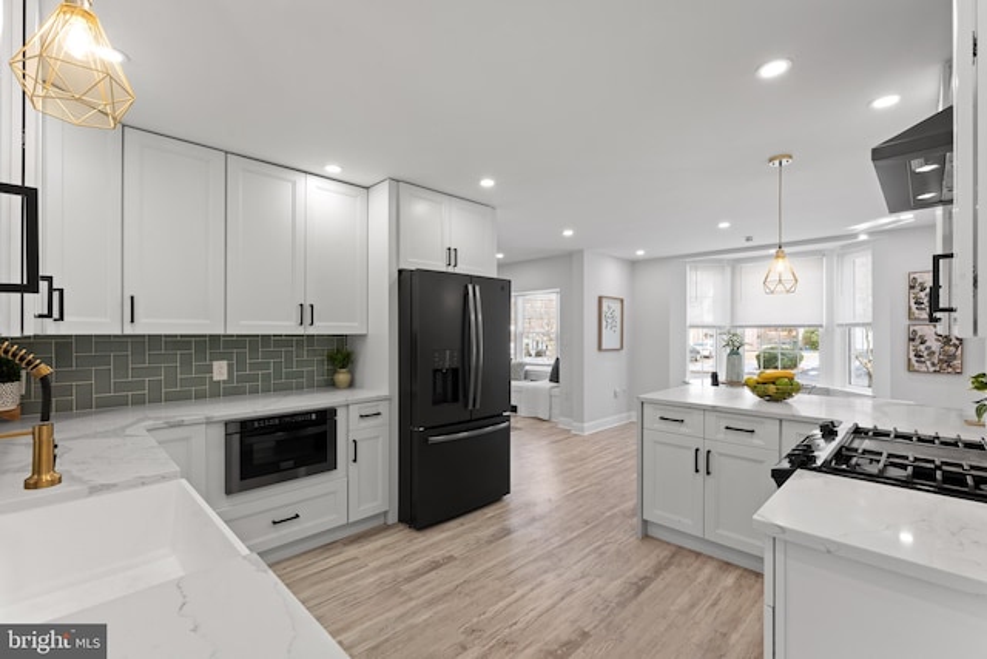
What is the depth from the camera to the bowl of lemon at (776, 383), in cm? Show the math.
Edge pixels: (744, 384), (801, 385)
Actual span parallel to the image plane ≈ 33.3 cm
Span in the image = √((801 − 744)² + (385 − 384)²) = 57 px
Focal length ≈ 460 px
Distance = focal length × actual span / span in the image = 460 × 33.3 / 57 = 268.7 cm
